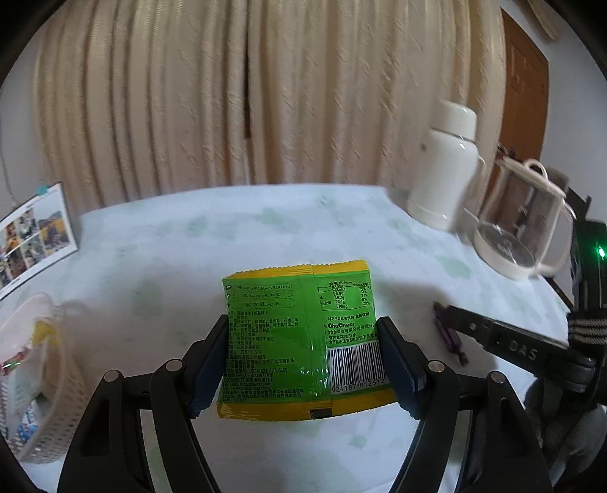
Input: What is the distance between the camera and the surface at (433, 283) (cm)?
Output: Roughly 27.6 centimetres.
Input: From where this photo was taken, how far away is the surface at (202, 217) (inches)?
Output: Approximately 14.9 inches.
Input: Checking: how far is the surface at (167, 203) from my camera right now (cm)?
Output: 38.1 centimetres or so.
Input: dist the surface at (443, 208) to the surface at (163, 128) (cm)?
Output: 85.0 centimetres or so.
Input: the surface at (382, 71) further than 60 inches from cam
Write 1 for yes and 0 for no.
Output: 0
